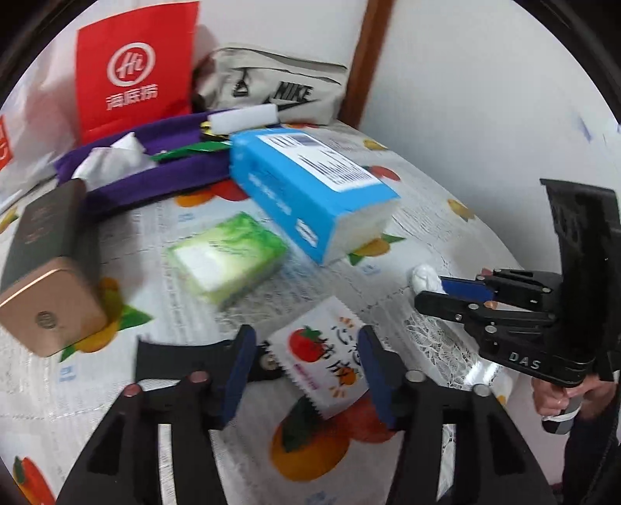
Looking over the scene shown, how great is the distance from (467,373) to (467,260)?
15.3 centimetres

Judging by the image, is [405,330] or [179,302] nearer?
[179,302]

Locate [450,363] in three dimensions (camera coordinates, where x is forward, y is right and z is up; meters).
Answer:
(0.153, 0.113, -0.074)

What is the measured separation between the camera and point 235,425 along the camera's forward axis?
104 mm

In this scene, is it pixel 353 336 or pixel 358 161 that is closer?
pixel 353 336

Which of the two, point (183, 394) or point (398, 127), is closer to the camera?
point (183, 394)

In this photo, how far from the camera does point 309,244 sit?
185mm

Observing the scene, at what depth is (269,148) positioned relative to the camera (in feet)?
0.627

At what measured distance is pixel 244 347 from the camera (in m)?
0.097

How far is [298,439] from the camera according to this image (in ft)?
0.345

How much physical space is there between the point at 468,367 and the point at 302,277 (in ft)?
0.523

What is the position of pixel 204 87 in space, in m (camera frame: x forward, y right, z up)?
(0.330, -0.198, 0.353)

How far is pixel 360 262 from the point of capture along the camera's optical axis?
0.202m

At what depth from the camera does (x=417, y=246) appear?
237mm

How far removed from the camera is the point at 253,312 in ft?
0.498

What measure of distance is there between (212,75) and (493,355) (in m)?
0.562

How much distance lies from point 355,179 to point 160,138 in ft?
1.110

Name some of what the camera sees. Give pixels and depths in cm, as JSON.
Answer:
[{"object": "green tissue pack", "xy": [227, 258], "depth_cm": 14.4}, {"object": "purple towel", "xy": [155, 179], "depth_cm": 18.4}, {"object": "big blue tissue pack", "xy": [310, 187], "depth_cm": 16.1}]
